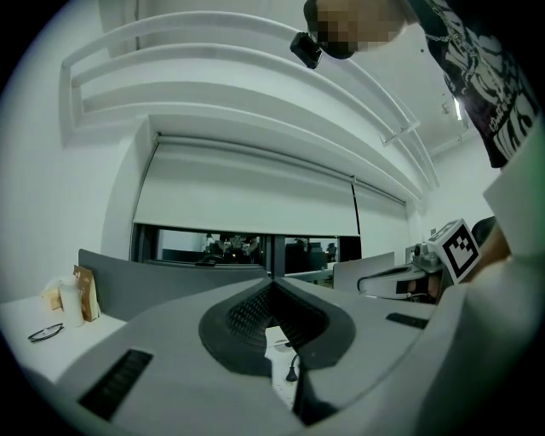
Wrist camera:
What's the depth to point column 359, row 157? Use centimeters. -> It's 102.2 cm away.
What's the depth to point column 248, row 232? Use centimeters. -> It's 75.3 cm away.
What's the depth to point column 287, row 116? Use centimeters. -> It's 78.2 cm away.
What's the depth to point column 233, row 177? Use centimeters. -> It's 79.0 cm away.
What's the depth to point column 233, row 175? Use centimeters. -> It's 79.3 cm away.
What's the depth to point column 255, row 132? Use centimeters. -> It's 73.8 cm away.
